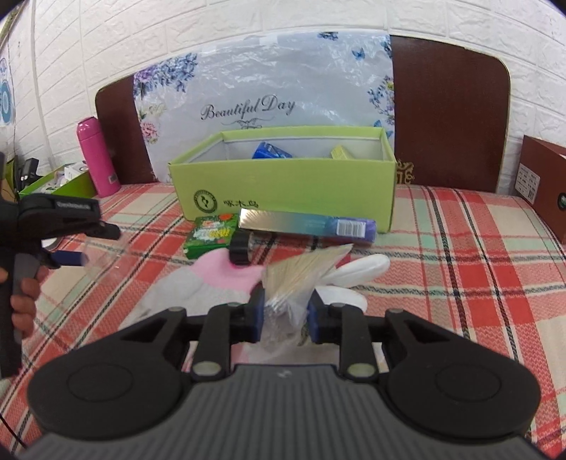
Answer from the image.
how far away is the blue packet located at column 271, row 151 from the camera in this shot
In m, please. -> roughly 0.376 metres
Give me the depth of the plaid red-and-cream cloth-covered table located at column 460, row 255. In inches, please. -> roughly 9.7 inches
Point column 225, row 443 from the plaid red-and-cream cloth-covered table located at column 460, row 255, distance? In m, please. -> roughly 0.298 metres
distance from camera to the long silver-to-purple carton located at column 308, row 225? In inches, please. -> roughly 10.5 inches
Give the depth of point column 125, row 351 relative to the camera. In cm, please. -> roughly 5.6 centimetres
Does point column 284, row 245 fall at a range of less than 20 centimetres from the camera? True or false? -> false
